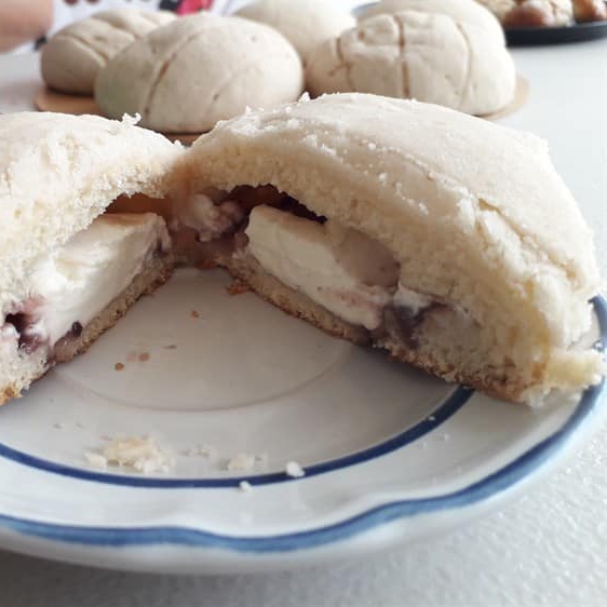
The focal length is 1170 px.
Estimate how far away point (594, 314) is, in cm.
31.6
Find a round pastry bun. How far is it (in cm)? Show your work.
Pixel: (418, 62)
Endpoints: (312, 53), (515, 72)
Size in the image = sqrt((515 - 312)**2 + (72 - 53)**2) = 204 px
Actual size ~ 8.9 cm
Depth = focal length * actual size / size in the image = 1170 * 8.9 / 204 = 51.0 cm
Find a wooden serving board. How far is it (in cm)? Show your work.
Pixel: (88, 106)
Endpoints: (36, 106), (524, 102)
Size in the image = sqrt((524 - 36)**2 + (106 - 102)**2) = 488 px
Actual size ~ 23.3 cm
Depth = focal length * actual size / size in the image = 1170 * 23.3 / 488 = 55.9 cm
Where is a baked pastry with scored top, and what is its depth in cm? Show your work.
Pixel: (94, 45)
Endpoints: (42, 77), (167, 11)
Size in the image = sqrt((167 - 42)**2 + (77 - 11)**2) = 141 px
Actual size ~ 6.9 cm
Depth = focal length * actual size / size in the image = 1170 * 6.9 / 141 = 57.3 cm
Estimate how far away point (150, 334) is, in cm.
35.9
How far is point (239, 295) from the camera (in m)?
0.378
